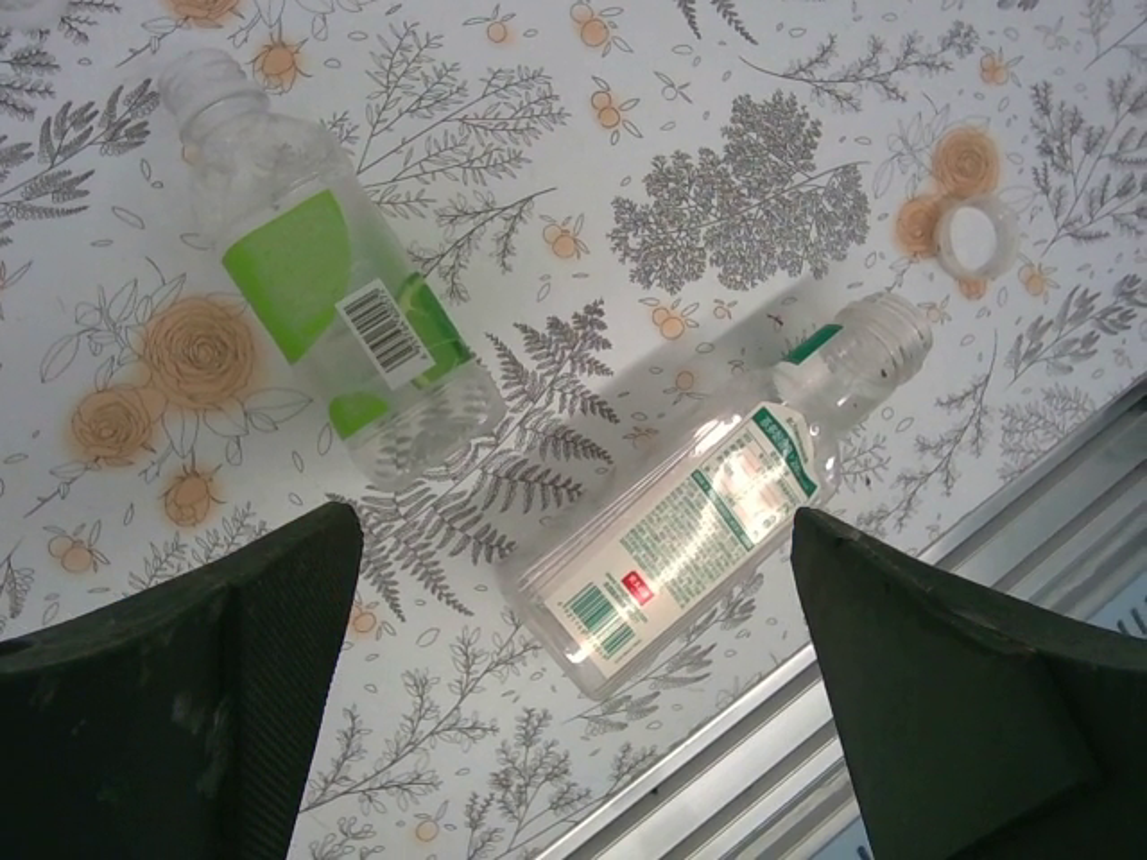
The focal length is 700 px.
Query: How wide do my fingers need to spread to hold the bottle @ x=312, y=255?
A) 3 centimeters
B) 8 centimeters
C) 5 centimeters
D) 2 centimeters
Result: C)
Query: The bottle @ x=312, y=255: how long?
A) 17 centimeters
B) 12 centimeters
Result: A)
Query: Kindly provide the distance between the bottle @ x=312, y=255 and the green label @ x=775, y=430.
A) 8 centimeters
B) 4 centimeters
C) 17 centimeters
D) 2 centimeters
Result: C)
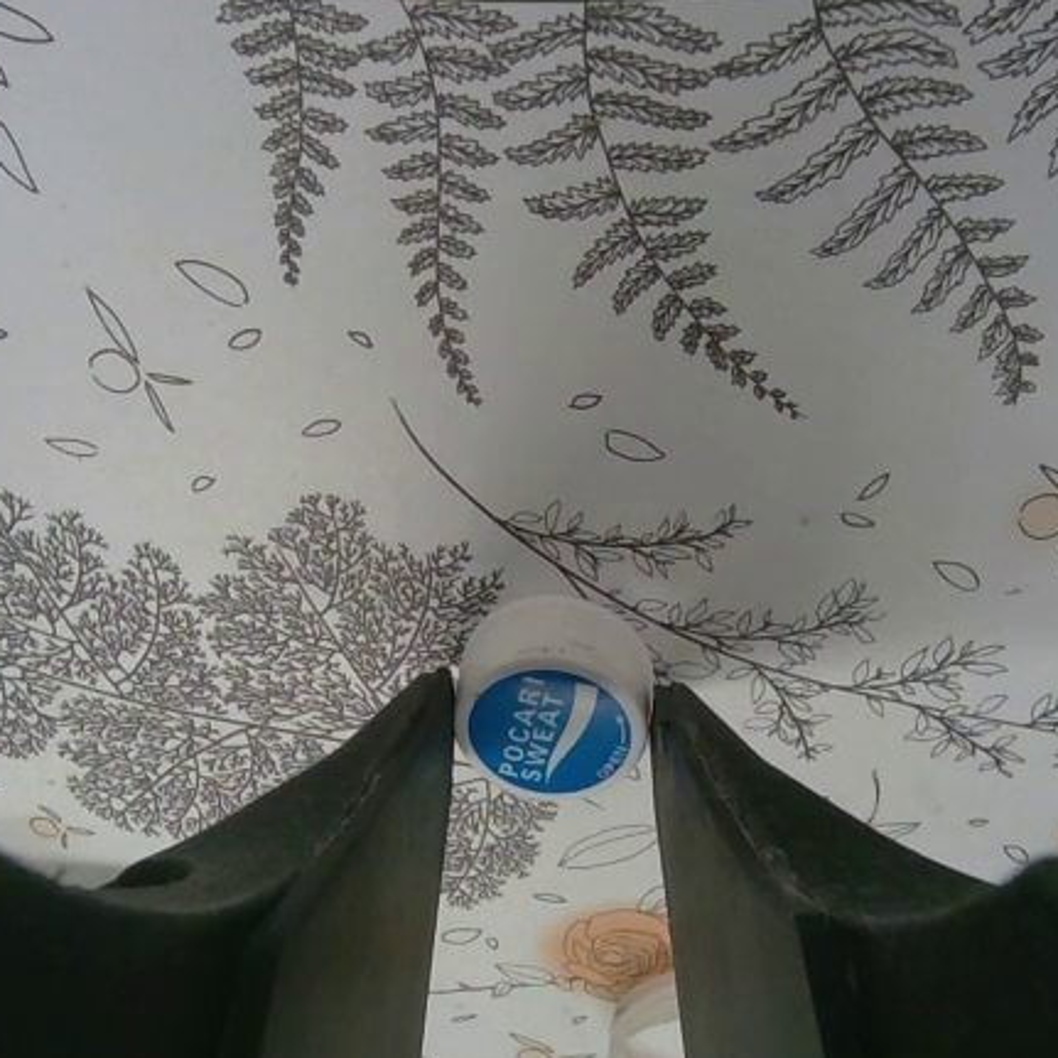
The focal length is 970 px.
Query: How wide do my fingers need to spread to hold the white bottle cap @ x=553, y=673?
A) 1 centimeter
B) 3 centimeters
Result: B)
